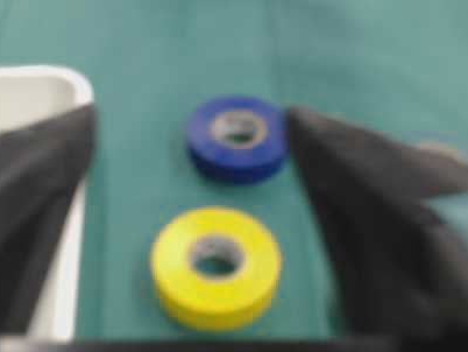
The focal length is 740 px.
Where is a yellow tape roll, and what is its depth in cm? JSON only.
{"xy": [208, 300], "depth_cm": 41.6}
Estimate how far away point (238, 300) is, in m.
0.417
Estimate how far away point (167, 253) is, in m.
0.441
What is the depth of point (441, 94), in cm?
58.8
